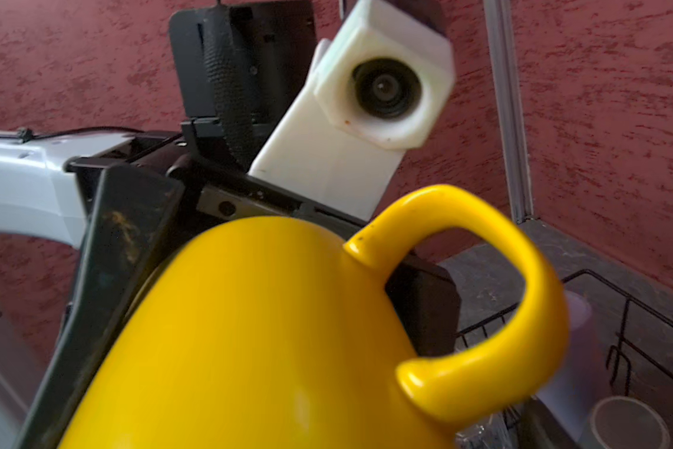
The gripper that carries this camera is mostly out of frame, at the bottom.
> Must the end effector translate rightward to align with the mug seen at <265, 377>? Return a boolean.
False
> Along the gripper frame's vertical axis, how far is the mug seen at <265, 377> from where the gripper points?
39 mm up.
